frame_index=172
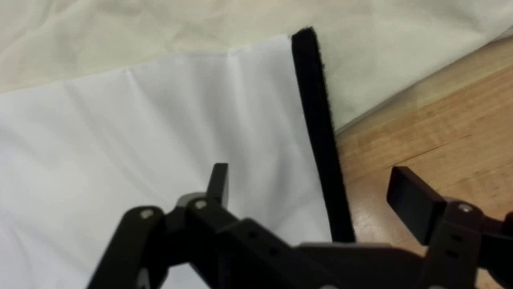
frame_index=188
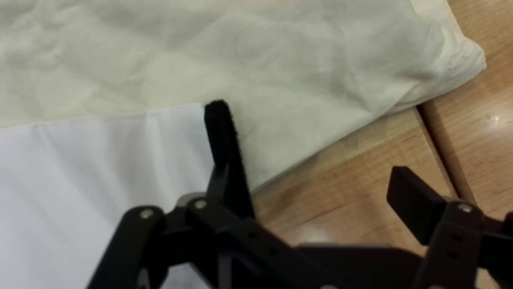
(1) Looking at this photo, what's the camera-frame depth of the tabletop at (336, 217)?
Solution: about 202 millimeters
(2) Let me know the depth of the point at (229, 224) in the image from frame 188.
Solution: about 96 millimeters
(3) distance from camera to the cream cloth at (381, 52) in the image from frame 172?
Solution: about 173 millimeters
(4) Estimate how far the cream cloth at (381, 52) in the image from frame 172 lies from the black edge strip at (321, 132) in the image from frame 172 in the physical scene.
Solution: about 58 millimeters
